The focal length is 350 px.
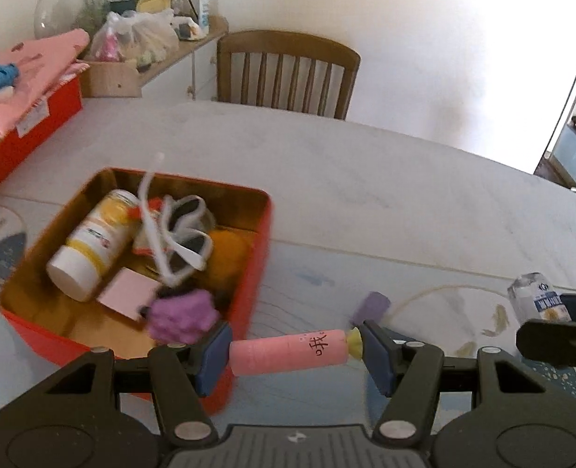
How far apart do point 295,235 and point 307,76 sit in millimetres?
875

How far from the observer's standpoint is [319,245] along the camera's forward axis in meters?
0.352

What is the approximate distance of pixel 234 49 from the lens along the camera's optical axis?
98.7cm

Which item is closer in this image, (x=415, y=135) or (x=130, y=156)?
(x=130, y=156)

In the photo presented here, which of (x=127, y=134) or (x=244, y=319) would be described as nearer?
(x=244, y=319)

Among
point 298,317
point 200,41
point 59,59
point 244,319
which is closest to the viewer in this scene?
point 244,319

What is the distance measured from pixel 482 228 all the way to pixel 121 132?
0.543m

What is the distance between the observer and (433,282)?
0.330 metres

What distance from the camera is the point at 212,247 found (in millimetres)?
256

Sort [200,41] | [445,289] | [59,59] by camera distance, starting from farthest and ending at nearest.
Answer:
[200,41] > [59,59] > [445,289]

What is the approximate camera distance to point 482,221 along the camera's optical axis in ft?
1.356

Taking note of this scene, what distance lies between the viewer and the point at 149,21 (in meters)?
0.630

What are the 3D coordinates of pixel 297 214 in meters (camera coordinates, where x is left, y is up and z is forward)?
(-0.010, 0.022, 0.384)

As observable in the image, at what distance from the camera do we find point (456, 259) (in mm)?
357

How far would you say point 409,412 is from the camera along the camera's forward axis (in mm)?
62

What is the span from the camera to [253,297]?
282mm

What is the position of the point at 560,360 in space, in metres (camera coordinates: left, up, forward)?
(-0.123, -0.056, 0.114)

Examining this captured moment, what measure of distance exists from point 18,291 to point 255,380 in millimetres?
202

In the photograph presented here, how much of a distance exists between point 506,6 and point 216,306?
1.250m

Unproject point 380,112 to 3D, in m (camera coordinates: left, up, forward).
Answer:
(-0.328, 0.435, 1.167)

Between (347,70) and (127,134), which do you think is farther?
(347,70)

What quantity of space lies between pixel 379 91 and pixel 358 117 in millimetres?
128

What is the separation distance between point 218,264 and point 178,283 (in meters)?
0.034
